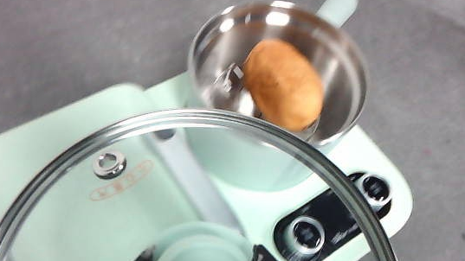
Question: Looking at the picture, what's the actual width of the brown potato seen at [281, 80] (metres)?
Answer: About 0.06 metres.

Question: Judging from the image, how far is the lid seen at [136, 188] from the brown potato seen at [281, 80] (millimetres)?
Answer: About 156 millimetres.

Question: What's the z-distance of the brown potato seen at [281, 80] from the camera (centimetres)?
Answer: About 34 centimetres.

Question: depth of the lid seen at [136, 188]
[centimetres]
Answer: About 33 centimetres.

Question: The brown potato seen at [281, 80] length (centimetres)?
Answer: About 9 centimetres.

